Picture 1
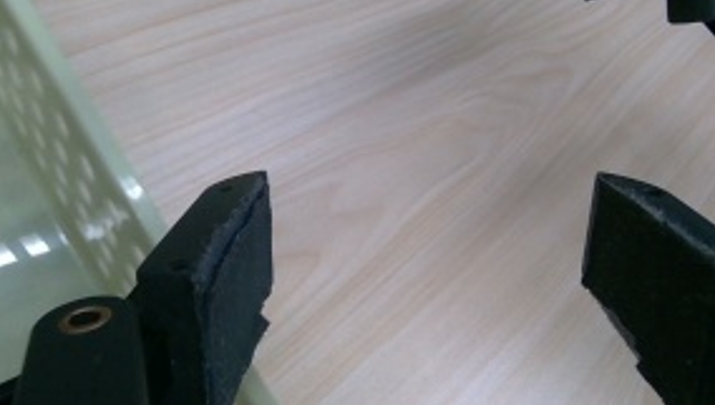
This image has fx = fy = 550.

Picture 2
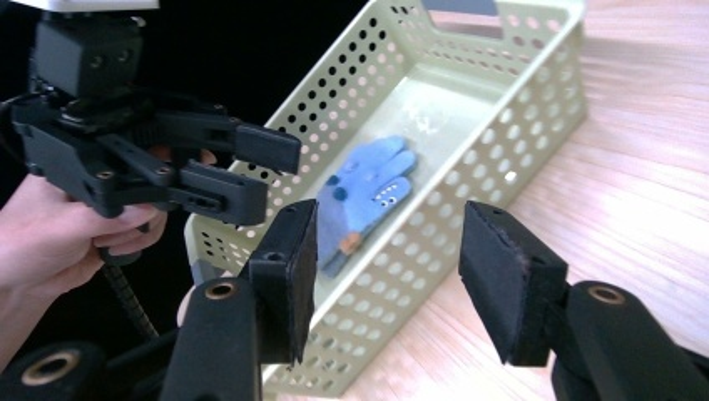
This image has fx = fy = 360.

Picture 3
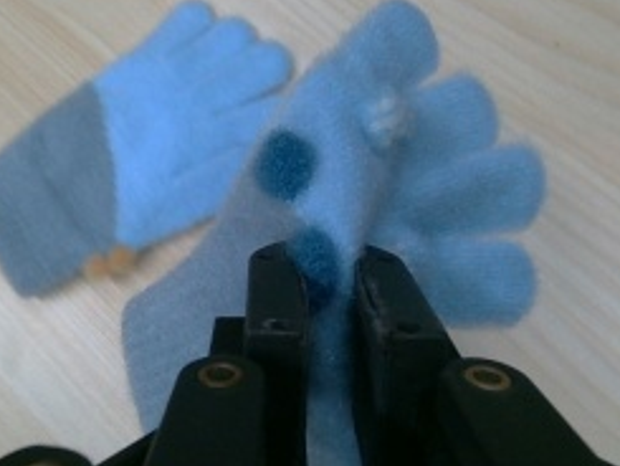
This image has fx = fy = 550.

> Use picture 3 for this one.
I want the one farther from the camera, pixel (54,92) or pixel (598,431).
pixel (54,92)
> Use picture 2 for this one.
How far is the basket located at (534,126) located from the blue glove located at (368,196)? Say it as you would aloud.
one hundred thirty-five millimetres
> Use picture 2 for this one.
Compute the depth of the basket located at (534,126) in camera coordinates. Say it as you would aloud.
two hundred twenty millimetres
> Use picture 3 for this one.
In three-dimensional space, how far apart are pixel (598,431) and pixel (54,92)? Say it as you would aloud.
two hundred forty-five millimetres
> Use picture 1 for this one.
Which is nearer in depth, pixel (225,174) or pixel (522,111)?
pixel (225,174)
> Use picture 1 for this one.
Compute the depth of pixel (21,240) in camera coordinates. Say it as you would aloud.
two hundred three millimetres
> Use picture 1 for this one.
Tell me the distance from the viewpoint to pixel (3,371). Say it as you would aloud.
one hundred eighty-seven millimetres
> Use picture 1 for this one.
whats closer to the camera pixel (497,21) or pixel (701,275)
pixel (701,275)
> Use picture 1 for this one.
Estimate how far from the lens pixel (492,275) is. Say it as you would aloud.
two hundred seventy-seven millimetres
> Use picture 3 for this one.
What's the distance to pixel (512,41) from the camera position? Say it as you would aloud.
two hundred twenty-six millimetres
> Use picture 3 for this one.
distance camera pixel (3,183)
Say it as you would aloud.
one hundred ninety-seven millimetres
